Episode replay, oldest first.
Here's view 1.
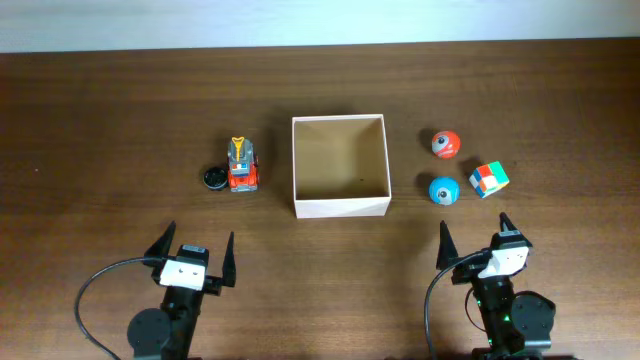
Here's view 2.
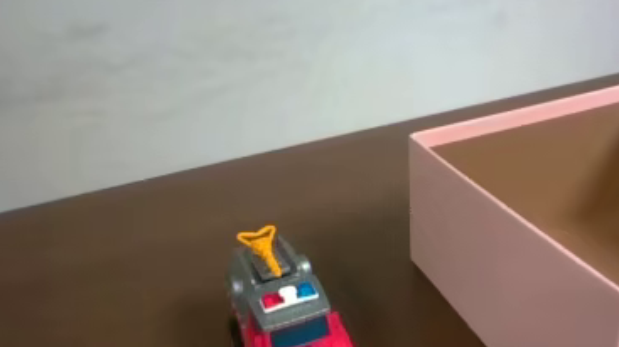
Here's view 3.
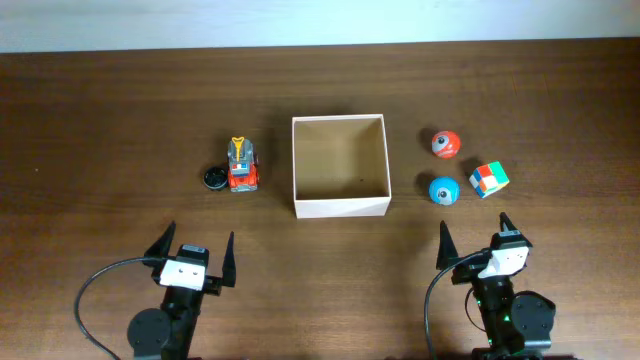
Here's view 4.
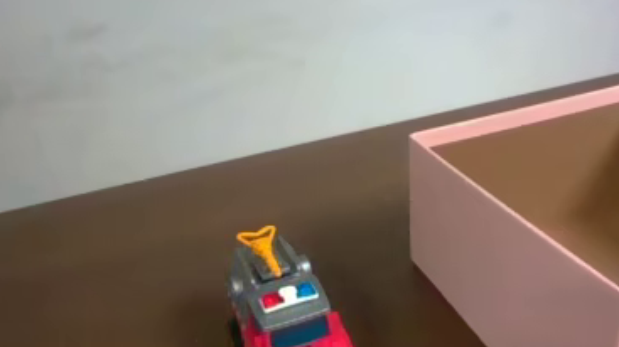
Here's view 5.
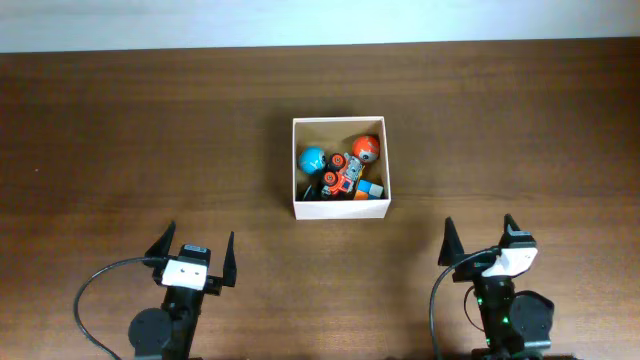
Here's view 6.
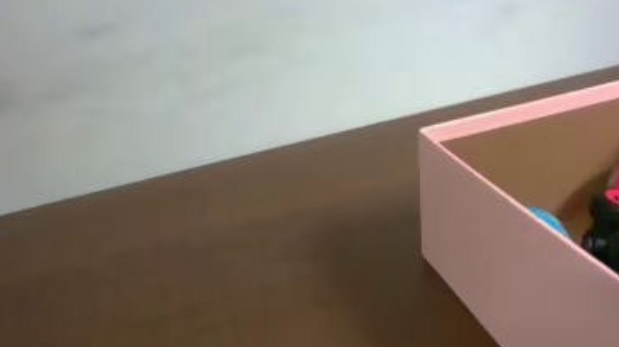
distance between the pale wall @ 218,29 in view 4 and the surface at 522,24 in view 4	0.356 m
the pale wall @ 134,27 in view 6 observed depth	0.552 m
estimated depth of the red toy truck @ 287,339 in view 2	0.280 m
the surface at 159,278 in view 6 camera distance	0.433 m
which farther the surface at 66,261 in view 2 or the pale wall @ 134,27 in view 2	the pale wall @ 134,27 in view 2
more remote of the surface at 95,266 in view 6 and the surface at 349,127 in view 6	the surface at 349,127 in view 6
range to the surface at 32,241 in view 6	0.515 m
